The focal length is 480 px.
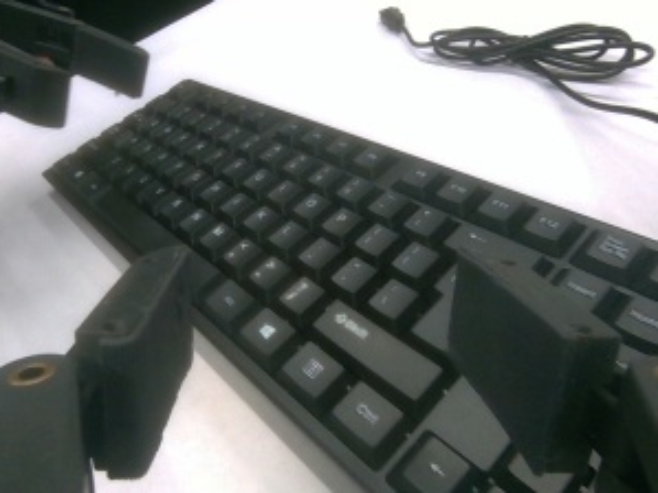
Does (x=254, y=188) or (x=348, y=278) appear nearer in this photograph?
(x=348, y=278)

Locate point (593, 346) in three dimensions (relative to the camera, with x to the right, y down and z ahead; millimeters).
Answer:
(36, 14, 69)

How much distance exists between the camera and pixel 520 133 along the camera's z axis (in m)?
0.264

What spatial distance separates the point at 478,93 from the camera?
30.0cm

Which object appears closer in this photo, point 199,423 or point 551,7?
point 199,423

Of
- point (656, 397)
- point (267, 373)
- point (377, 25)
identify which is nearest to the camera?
point (656, 397)

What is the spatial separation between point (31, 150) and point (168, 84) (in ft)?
0.406

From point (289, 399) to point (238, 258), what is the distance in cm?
6.8

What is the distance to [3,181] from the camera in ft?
1.086

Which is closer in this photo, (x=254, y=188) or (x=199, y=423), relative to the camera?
(x=199, y=423)

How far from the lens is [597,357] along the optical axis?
0.070m

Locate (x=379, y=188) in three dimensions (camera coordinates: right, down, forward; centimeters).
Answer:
(2.2, -2.6, 21.9)

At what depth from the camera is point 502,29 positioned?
13.96 inches

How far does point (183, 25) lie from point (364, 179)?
0.390m

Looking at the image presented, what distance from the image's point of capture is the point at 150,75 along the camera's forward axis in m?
0.422

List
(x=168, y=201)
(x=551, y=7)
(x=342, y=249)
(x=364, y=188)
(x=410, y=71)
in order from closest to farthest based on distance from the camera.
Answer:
(x=342, y=249), (x=364, y=188), (x=168, y=201), (x=410, y=71), (x=551, y=7)

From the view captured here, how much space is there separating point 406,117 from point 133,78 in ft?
0.519

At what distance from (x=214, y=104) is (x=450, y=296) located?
8.25 inches

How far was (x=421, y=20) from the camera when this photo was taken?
39.2 centimetres

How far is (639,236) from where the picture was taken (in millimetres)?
176

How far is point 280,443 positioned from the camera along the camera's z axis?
0.165m

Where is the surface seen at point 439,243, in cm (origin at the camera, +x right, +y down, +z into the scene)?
(4.2, -0.1, 19.2)

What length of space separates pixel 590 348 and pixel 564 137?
215mm
